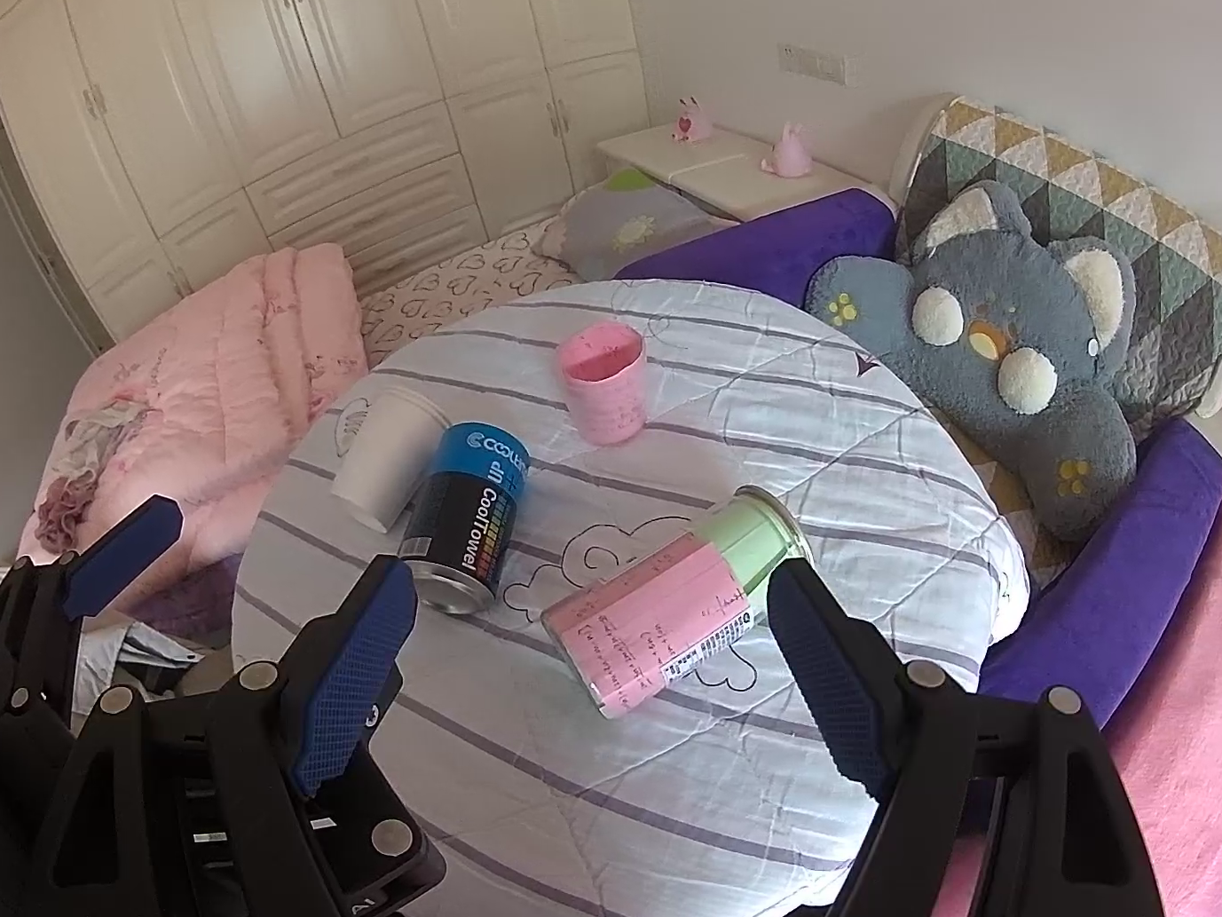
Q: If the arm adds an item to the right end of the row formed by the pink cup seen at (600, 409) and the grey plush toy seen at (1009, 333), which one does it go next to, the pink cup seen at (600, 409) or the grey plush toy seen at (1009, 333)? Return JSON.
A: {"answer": "the grey plush toy"}
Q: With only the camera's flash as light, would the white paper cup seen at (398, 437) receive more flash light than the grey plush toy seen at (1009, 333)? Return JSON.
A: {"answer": "yes"}
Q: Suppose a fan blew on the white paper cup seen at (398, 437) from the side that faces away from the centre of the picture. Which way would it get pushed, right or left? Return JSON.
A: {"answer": "right"}
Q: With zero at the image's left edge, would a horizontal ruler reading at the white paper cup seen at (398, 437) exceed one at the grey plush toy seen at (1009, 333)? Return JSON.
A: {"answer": "no"}
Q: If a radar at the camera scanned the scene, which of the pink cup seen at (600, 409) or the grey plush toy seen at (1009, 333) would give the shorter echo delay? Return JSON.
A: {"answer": "the pink cup"}
